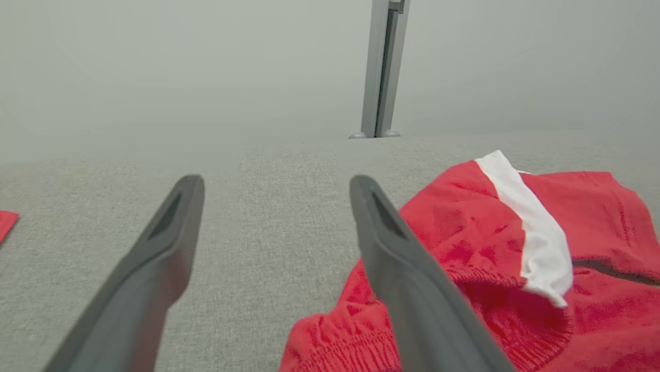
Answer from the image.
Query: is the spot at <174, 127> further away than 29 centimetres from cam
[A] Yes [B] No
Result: A
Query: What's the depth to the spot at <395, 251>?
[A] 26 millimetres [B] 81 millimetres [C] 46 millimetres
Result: B
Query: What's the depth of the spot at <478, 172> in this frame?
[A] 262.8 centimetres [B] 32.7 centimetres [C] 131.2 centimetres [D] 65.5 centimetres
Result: B
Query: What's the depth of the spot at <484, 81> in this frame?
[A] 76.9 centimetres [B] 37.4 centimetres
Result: A
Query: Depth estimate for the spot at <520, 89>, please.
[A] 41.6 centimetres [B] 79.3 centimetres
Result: B
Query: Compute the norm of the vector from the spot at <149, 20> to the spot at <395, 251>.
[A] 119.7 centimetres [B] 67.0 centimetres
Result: B
